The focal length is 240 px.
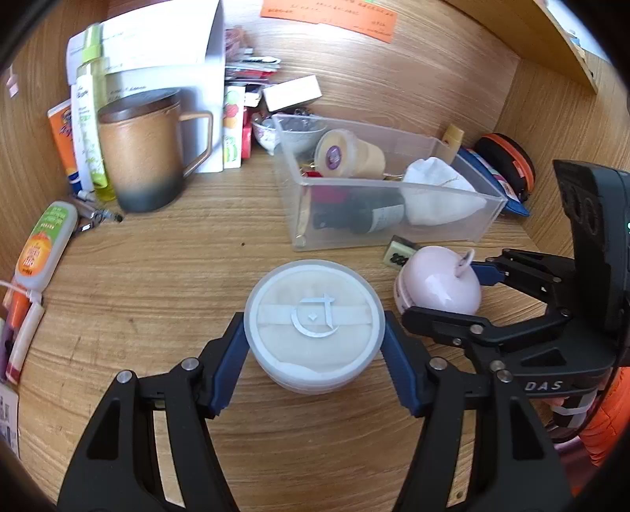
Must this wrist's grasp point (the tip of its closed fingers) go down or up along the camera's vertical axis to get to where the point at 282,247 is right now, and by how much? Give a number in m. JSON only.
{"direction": "up", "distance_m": 0.041}

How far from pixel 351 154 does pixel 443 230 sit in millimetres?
131

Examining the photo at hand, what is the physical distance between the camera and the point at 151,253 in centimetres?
17.5

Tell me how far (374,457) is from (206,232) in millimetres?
218

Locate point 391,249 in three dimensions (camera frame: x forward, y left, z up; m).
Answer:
(0.204, -0.066, 0.005)

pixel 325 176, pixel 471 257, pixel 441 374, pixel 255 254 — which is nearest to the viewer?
pixel 441 374

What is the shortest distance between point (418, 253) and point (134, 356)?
0.199m

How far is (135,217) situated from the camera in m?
0.198

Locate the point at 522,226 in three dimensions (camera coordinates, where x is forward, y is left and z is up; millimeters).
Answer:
(361, -429, 58)

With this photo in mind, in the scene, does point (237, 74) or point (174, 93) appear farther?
point (237, 74)

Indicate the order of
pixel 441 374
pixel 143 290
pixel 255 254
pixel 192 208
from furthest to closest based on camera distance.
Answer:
pixel 192 208 > pixel 255 254 > pixel 143 290 > pixel 441 374

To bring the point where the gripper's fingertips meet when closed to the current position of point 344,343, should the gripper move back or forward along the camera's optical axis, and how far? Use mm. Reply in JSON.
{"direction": "back", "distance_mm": 33}

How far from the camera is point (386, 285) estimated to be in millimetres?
200

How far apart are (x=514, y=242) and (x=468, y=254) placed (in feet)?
1.022

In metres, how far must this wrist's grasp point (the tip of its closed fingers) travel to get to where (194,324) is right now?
0.084

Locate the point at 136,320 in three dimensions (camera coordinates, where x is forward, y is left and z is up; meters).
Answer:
(0.134, 0.127, -0.046)

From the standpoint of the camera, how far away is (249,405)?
118 mm

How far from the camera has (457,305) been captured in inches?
4.79

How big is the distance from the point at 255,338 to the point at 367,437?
9.6cm

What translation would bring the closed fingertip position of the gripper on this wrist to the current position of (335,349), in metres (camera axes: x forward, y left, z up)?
(-0.035, -0.009, -0.005)

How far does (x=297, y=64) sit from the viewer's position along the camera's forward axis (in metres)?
0.284

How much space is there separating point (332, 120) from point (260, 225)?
164 mm

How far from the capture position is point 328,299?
11.1 centimetres

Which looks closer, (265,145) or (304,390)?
(304,390)

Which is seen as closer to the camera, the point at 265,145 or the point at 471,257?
the point at 471,257

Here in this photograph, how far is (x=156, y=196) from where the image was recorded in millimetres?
198

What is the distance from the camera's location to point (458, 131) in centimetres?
35.4
